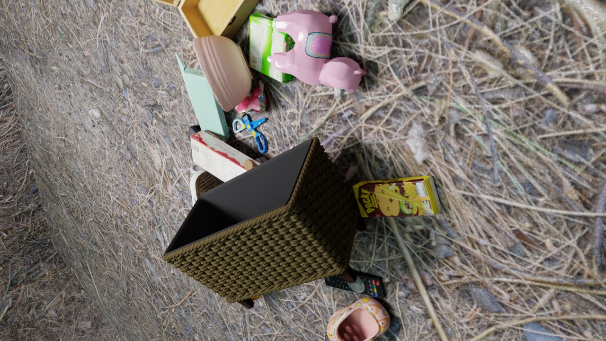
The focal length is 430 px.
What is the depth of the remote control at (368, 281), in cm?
88.2
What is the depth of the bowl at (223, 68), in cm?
83.6
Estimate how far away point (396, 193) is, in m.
0.712
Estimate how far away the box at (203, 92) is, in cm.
97.3
